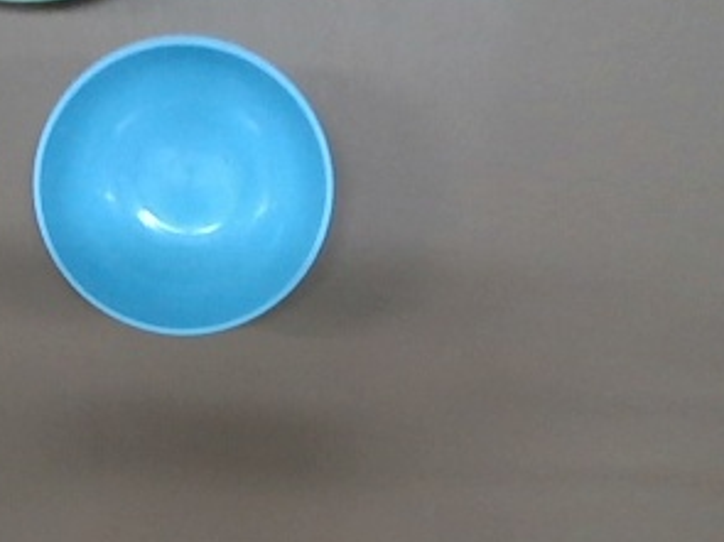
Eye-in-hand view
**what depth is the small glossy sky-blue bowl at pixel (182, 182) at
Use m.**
about 0.463m

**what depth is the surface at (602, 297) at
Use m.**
about 0.509m

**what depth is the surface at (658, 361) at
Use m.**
about 0.519m

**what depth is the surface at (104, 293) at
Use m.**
about 0.439m

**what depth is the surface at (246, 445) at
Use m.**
about 0.502m

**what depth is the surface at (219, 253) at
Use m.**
about 0.466m

